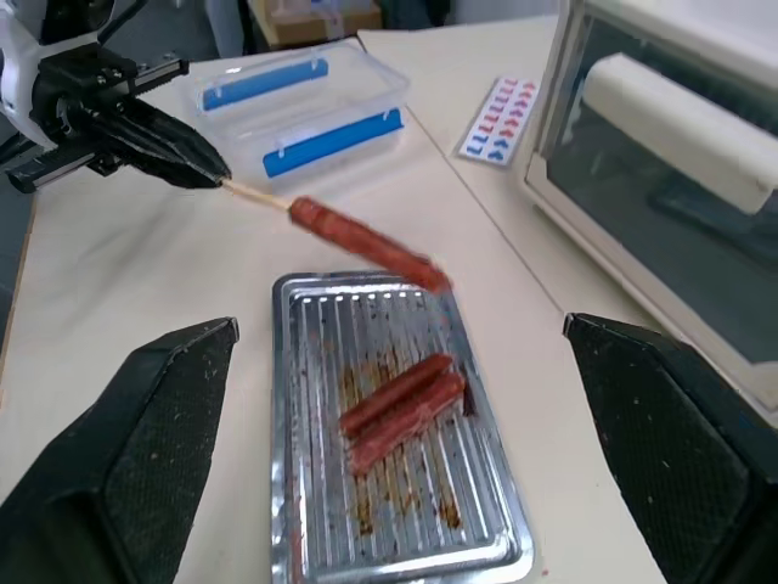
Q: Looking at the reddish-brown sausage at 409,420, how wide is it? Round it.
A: Around 2 centimetres.
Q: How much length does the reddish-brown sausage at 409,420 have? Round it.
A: Around 9 centimetres.
